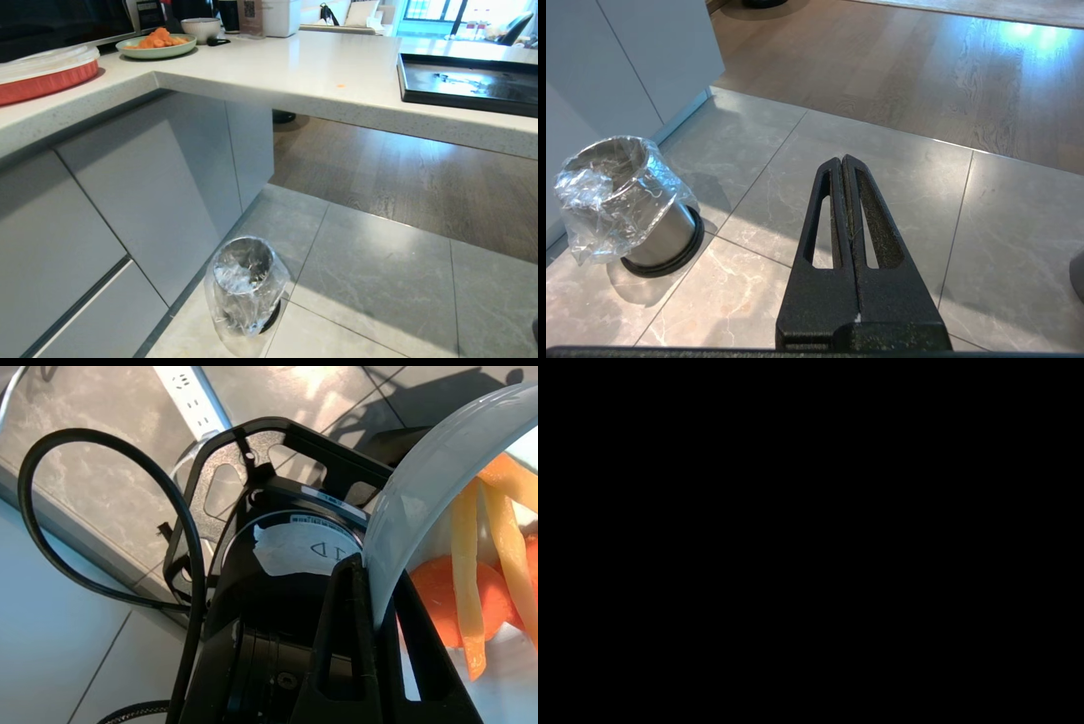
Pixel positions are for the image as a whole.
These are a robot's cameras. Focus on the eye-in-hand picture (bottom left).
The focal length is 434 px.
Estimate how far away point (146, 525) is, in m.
0.88
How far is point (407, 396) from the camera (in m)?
0.69
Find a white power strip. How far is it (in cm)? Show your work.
Position in the image: (187, 393)
Edges: (170, 396), (204, 376)
Span in the image = √((204 - 170)² + (396 - 376)²) = 39 px
True span ≈ 6.3 cm
Distance = focal length × true span / span in the image = 434 × 6.3 / 39 = 70.1 cm
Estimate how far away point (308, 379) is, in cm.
67.9
